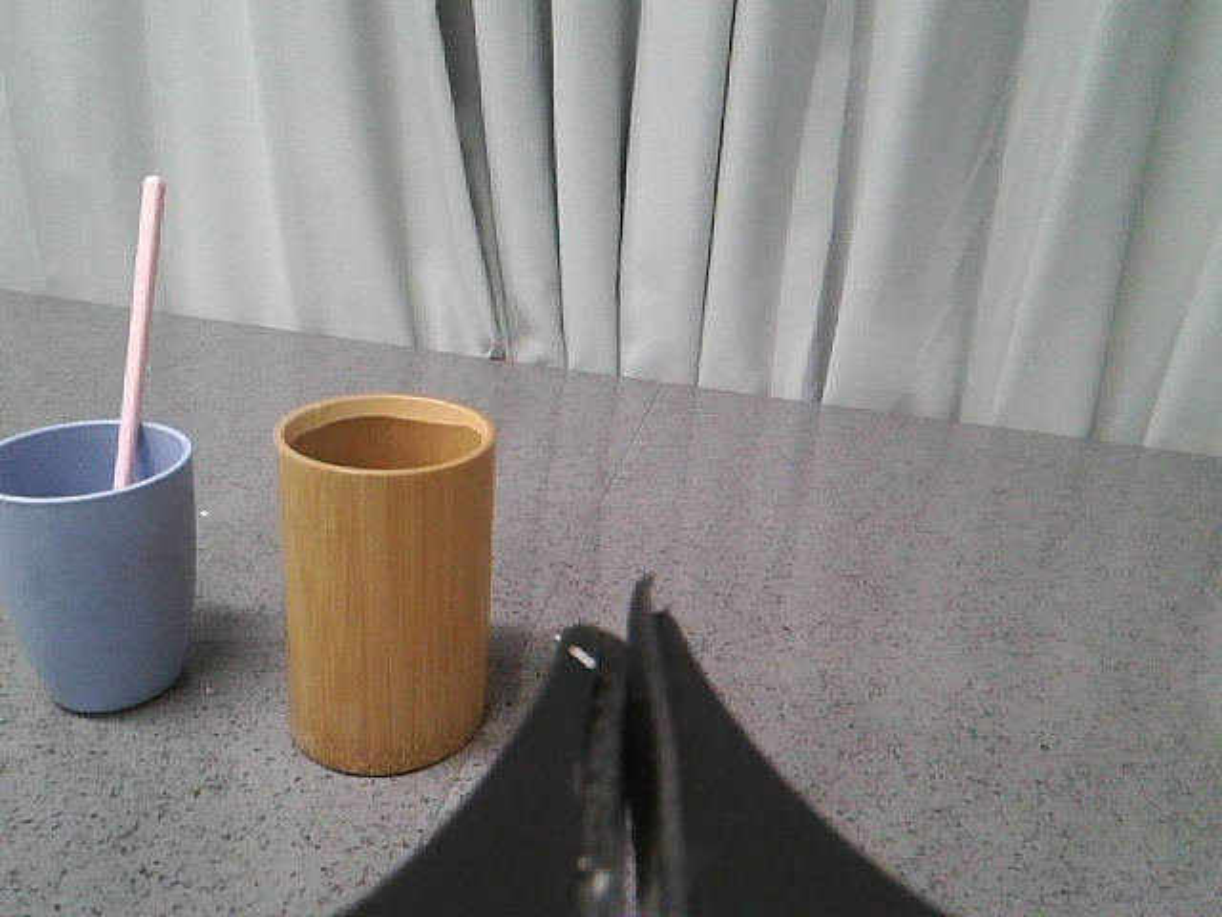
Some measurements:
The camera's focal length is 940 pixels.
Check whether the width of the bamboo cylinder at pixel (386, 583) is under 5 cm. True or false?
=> false
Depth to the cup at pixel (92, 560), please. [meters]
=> 0.355 m.
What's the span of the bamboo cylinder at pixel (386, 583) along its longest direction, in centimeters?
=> I'd guess 15.1 cm.
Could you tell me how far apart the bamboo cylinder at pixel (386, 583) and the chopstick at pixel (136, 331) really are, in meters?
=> It comes to 0.152 m.
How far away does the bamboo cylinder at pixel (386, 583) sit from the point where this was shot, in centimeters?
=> That's 33.8 cm.
